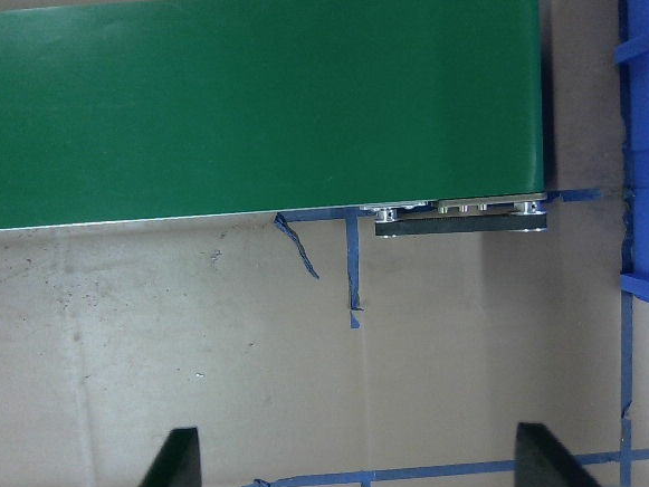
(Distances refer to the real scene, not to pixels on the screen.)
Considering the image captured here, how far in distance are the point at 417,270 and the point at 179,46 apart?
0.260 metres

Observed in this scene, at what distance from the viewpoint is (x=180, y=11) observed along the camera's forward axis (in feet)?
1.180

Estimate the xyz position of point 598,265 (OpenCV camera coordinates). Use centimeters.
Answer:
(24.0, 1.9, 45.8)

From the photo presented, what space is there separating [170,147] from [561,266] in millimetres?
341

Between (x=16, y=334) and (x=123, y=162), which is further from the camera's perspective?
(x=16, y=334)

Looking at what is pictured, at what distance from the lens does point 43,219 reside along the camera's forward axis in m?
0.369

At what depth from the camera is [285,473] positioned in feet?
1.540

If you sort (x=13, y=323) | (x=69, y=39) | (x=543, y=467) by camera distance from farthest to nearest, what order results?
1. (x=13, y=323)
2. (x=69, y=39)
3. (x=543, y=467)

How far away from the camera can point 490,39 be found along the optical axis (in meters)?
0.367

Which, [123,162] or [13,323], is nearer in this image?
[123,162]

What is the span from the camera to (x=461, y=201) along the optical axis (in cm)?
37.7

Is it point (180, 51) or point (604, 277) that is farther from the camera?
point (604, 277)

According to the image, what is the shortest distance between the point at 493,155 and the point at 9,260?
0.406 metres

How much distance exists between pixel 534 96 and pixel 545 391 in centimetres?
26.1

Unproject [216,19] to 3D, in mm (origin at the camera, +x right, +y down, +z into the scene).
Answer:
(-75, -155, 361)

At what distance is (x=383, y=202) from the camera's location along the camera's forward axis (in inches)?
14.81

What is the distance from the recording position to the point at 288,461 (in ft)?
1.537

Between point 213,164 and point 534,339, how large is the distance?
1.032 feet

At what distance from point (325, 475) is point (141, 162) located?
0.316 m

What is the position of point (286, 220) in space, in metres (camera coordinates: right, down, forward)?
(-0.033, -0.020, 0.447)

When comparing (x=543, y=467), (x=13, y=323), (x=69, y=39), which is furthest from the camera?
(x=13, y=323)

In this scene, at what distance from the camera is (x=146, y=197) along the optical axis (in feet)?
1.218

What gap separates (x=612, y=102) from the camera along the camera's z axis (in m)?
0.444
